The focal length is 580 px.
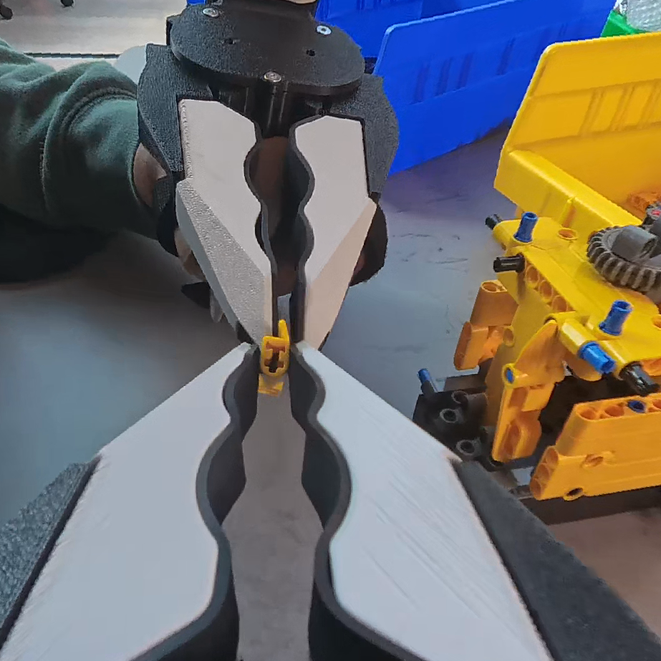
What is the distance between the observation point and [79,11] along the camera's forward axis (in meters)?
3.409

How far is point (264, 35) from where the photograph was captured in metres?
0.230

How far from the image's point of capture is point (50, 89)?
0.305m

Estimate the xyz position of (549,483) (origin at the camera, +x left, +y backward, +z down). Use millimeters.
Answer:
(-68, -186, 50)

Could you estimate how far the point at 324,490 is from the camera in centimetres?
10.4

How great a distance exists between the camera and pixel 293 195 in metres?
0.208

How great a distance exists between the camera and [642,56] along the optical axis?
0.378 m

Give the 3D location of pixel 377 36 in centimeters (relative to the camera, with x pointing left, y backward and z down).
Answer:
(-4.0, -63.0, -28.7)

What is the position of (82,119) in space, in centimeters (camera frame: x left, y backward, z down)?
(12.8, -29.7, -10.4)

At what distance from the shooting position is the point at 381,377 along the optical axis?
0.935 ft

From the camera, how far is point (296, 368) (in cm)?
12.6

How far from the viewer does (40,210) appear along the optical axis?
0.321 m
